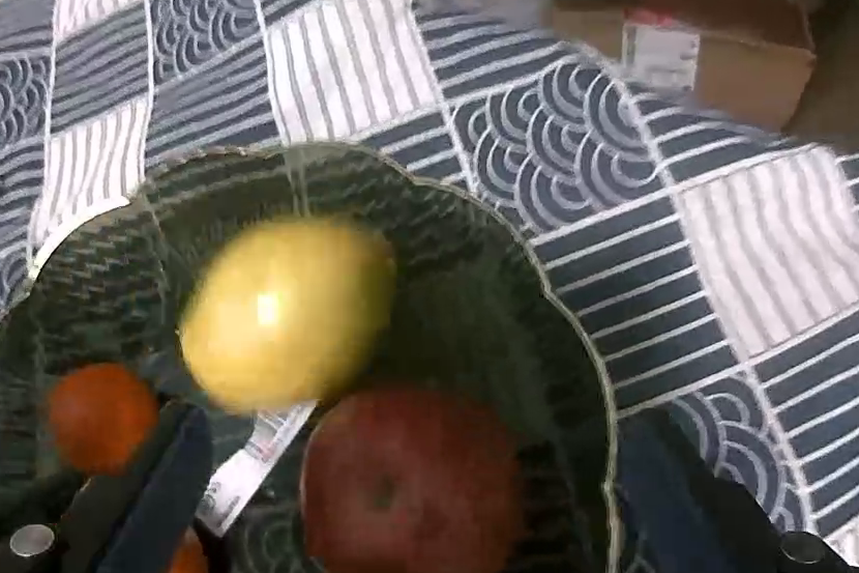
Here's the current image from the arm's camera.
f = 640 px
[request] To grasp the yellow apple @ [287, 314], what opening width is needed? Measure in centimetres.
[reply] 7.0
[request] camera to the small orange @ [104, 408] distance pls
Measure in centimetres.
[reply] 21.1
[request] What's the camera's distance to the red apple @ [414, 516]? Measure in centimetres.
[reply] 16.0
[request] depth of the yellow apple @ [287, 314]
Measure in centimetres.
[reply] 20.0
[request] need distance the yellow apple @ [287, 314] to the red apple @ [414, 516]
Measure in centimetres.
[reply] 7.6
